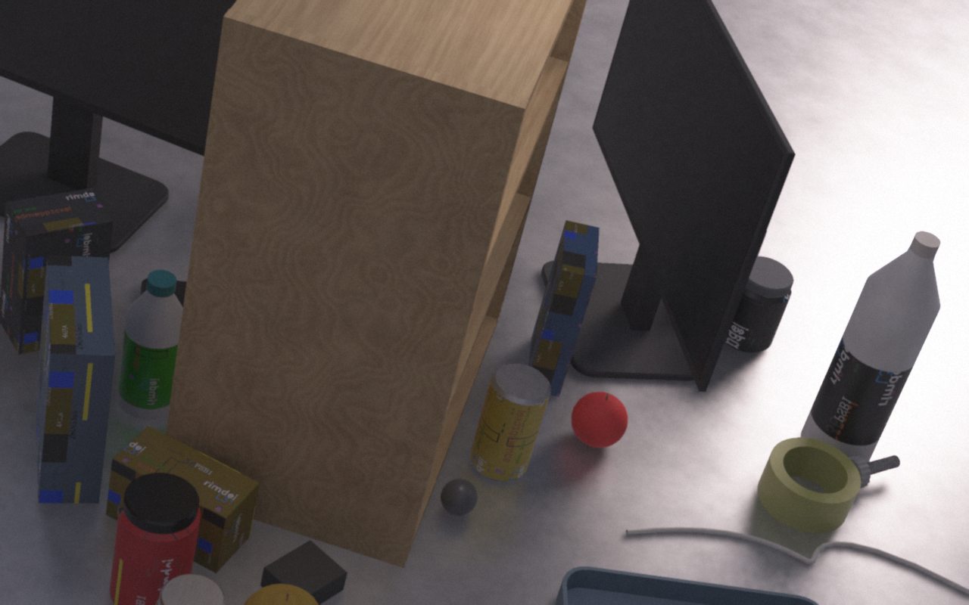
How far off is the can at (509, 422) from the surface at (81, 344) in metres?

approx. 0.47m

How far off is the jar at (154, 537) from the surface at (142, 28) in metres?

approx. 0.66m

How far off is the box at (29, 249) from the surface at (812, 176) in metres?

approx. 1.22m

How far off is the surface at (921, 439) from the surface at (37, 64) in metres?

approx. 1.16m

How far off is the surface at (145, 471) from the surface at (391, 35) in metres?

approx. 0.52m

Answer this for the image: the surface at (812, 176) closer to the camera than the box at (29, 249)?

nope

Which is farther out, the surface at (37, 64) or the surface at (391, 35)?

the surface at (37, 64)

